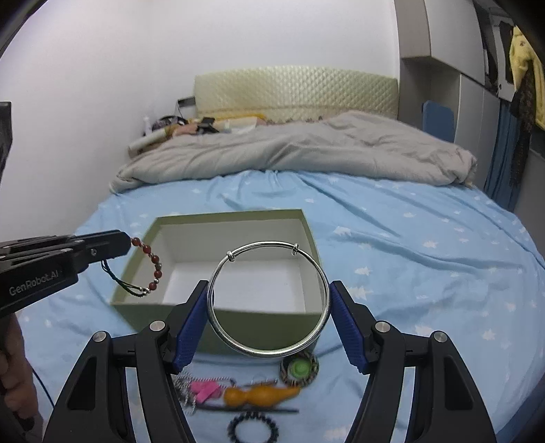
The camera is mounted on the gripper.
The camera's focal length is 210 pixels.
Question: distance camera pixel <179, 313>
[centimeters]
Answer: 7.9 cm

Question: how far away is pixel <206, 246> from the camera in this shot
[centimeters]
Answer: 35.8 cm

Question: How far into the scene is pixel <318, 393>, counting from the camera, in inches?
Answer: 7.4 in

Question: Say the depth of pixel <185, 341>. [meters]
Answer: 0.069 m

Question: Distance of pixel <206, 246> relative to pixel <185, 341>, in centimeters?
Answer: 30.1 cm

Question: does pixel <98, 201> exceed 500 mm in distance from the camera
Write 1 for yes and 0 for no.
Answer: 1

